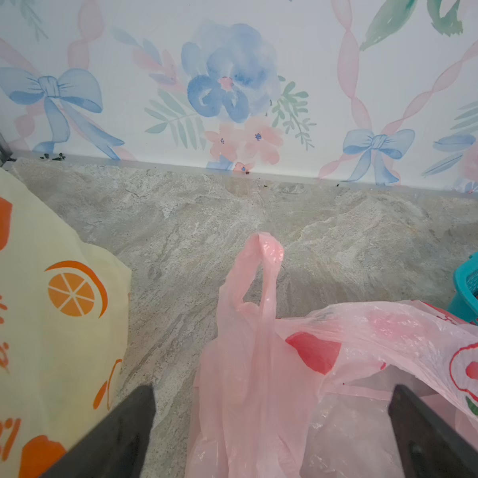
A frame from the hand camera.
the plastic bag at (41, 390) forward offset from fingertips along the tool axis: 4 centimetres.
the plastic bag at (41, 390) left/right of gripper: Left.
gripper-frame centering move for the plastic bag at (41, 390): 14 centimetres left and 6 centimetres down.
